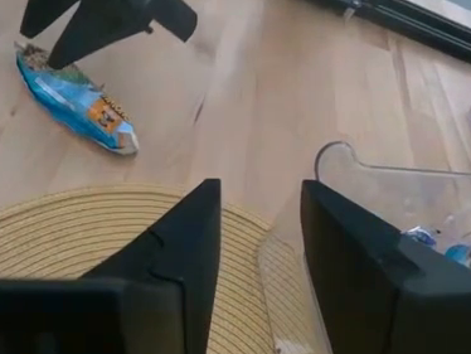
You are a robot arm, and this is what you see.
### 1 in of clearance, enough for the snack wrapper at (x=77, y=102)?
no

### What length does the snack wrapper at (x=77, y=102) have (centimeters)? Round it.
Roughly 12 cm at its longest.

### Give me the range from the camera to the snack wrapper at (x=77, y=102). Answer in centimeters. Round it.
31 cm.

